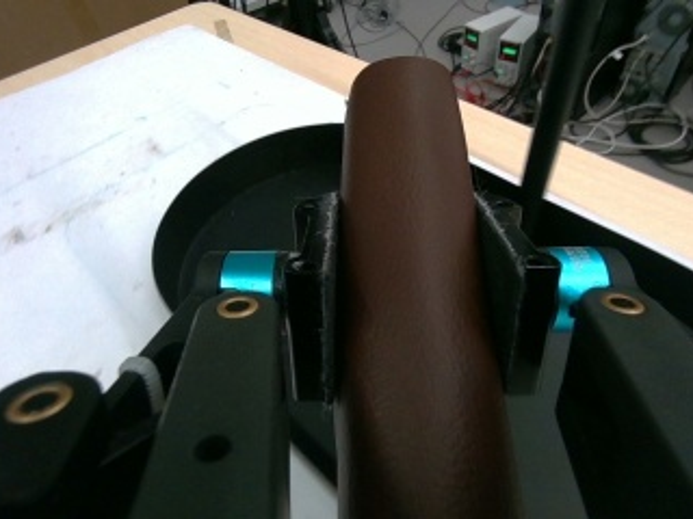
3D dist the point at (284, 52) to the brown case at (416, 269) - 15.7 in
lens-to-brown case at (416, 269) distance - 3.5 in
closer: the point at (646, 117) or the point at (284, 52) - The point at (284, 52)
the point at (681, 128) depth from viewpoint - 49.6 in
